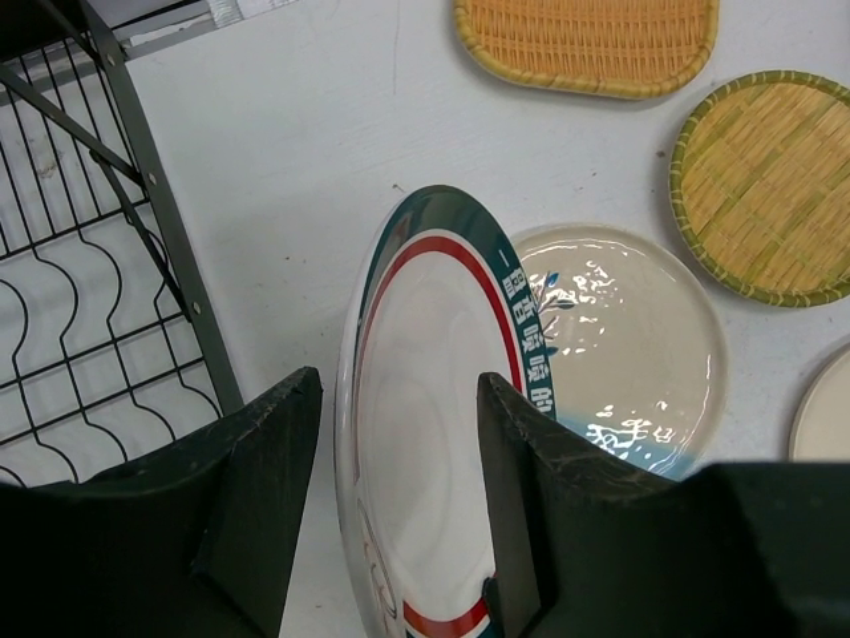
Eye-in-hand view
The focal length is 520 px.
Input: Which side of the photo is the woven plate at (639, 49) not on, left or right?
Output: Left.
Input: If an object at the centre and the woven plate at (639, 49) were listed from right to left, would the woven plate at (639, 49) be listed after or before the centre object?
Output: Before.
